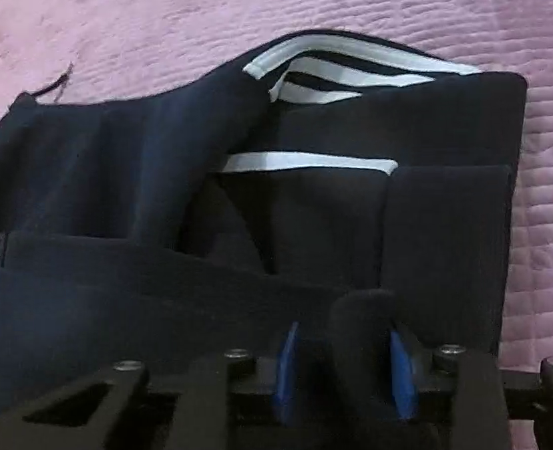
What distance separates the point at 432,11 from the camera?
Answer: 30.6 cm
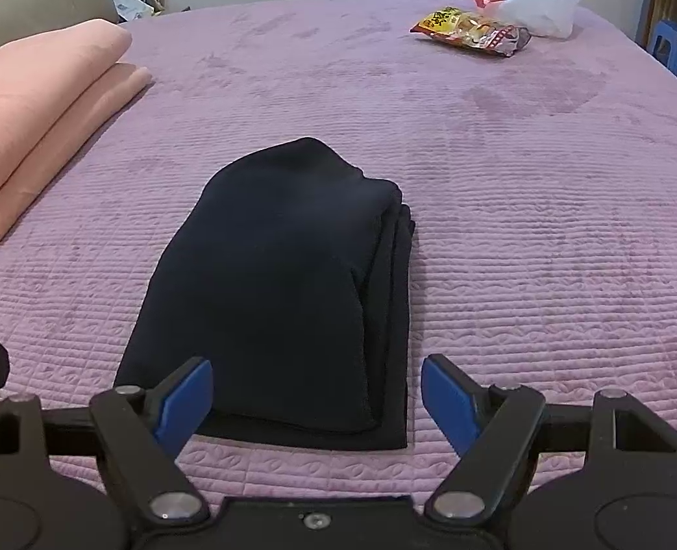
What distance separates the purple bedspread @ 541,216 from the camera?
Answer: 55.6 cm
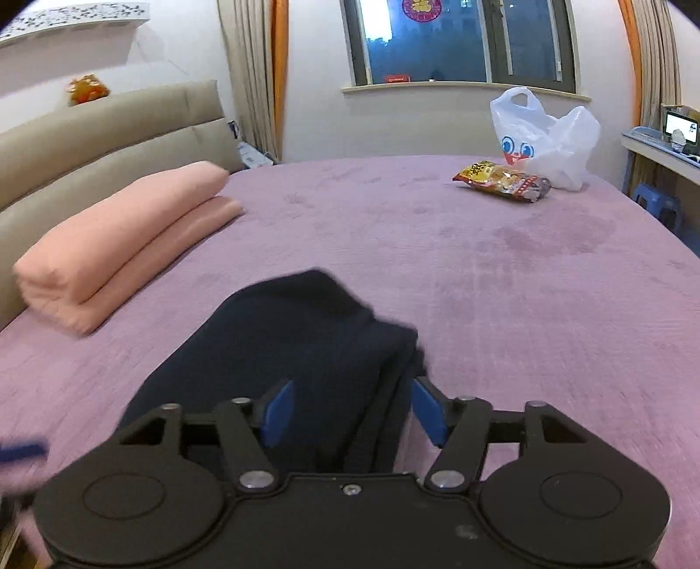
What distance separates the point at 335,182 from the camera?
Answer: 106.1 cm
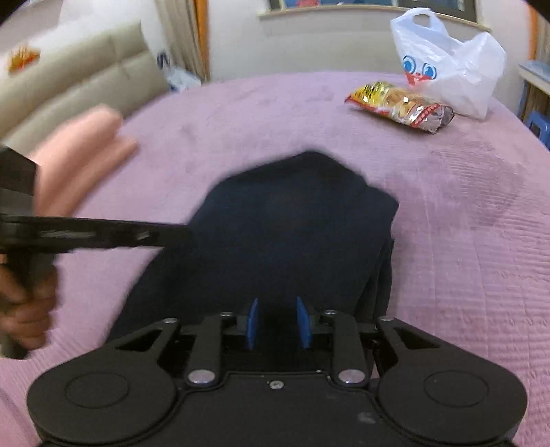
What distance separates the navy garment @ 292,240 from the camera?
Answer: 16.8 cm
